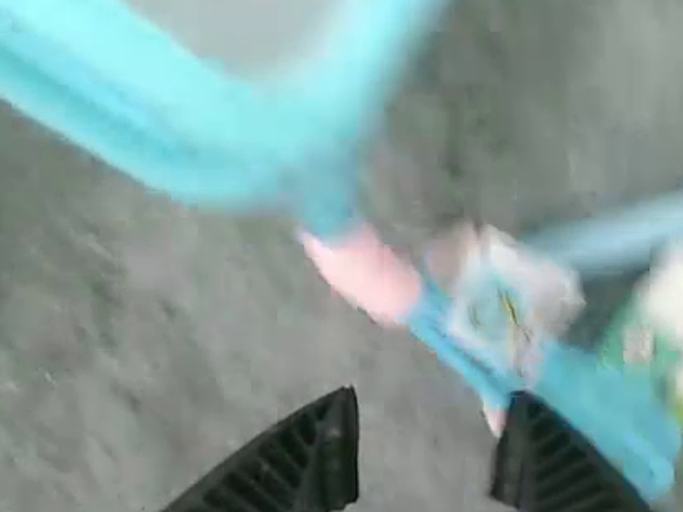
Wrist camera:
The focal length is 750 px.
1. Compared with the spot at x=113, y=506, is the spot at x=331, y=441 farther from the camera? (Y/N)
N
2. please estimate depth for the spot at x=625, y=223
Close to 0.219 m.
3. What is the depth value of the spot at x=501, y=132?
Somewhere near 0.225 m.
